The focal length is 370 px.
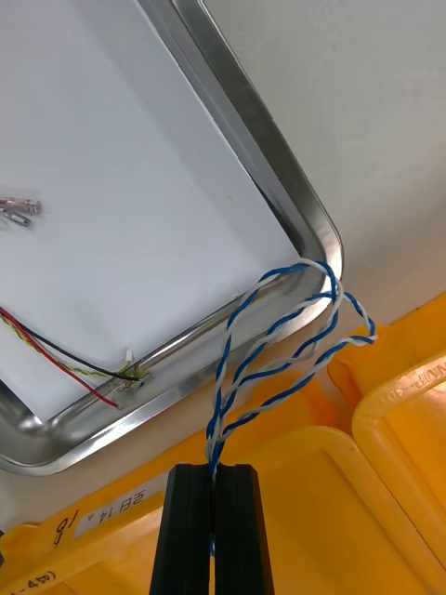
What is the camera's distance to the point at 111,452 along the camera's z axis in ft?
0.90

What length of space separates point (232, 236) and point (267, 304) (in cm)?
4.5

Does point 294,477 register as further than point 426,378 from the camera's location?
Yes

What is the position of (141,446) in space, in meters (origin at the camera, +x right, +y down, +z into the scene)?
(-0.054, 0.111, 0.271)

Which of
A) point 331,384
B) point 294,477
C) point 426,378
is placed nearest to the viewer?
point 426,378

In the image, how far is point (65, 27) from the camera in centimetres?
17.9

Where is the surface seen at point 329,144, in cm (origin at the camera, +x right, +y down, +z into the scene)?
(6.3, -8.5, 20.2)

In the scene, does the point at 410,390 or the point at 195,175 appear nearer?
the point at 410,390

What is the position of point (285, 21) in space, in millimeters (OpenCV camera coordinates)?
(35, -138, 182)

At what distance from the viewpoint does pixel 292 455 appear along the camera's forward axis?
7.46 inches

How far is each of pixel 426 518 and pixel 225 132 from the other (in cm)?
24.3

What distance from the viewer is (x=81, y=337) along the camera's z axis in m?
0.24

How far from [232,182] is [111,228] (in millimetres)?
74

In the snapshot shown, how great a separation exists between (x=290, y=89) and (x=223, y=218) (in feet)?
0.25

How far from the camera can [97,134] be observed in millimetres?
195

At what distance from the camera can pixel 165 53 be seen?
0.18 meters

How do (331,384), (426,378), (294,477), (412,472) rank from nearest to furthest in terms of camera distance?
(426,378)
(412,472)
(331,384)
(294,477)

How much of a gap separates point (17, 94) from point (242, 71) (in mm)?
119

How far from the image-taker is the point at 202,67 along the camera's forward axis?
16.8 cm

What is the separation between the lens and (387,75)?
0.19m

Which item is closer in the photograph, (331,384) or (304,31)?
(304,31)

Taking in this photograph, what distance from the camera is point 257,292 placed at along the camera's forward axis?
22.3 centimetres

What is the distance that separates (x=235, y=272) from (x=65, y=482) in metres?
0.21
